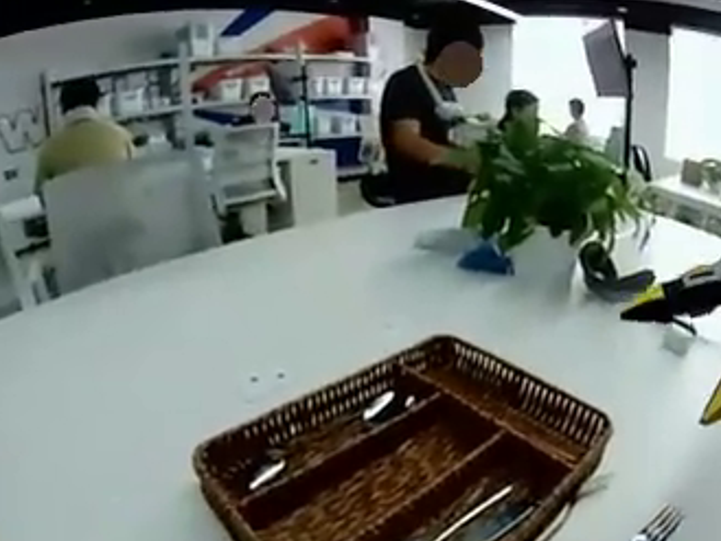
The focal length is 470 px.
Input: What's the difference between how far the potted plant at (546, 187) is and how far the brown wicker cutlery basket at (524, 382) is from the camera? A rough figure will do.
Output: 26 cm
Input: I'm trying to figure out if the spot at (53, 520) or the spot at (277, 224) is closer to the camera. Which?
Output: the spot at (53, 520)
Input: Can you tell me whether the spot at (33, 515) or the spot at (84, 215) is closer to the camera?
Output: the spot at (33, 515)
Input: I'd like the distance from the camera to the spot at (391, 60). A rough figure will do.
Output: 556 cm
Input: what depth is the spot at (257, 196) at
A rough figure will do.
Output: 286 cm
Input: Tell me if the spot at (689, 344) is beyond 26 cm from the camera. Return a boolean.
Output: true
Input: Determine the distance from the potted plant at (546, 187) to the spot at (391, 60). A rough figure will do.
Output: 545 cm
